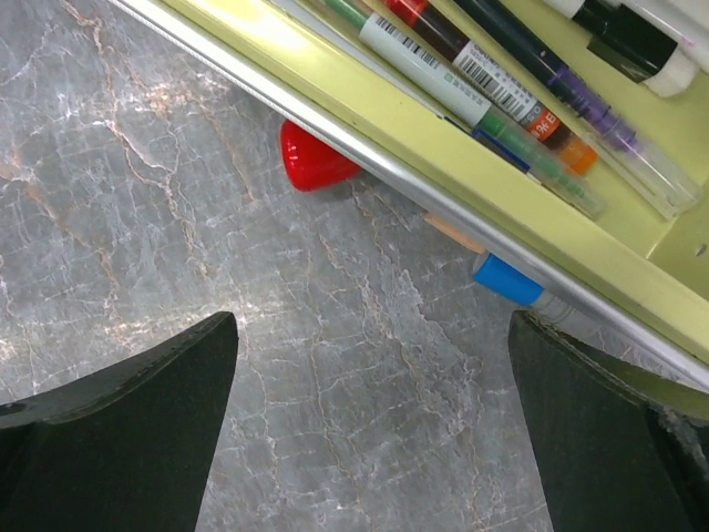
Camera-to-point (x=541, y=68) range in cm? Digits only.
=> 15.3
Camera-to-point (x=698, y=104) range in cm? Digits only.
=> 16.1
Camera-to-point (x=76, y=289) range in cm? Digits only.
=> 25.6
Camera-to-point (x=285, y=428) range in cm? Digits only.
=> 26.5
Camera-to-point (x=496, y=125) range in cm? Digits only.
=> 15.7
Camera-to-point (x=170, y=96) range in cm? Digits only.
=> 24.3
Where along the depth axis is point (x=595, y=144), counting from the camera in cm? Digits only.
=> 16.2
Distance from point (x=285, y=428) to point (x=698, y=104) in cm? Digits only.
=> 23.9
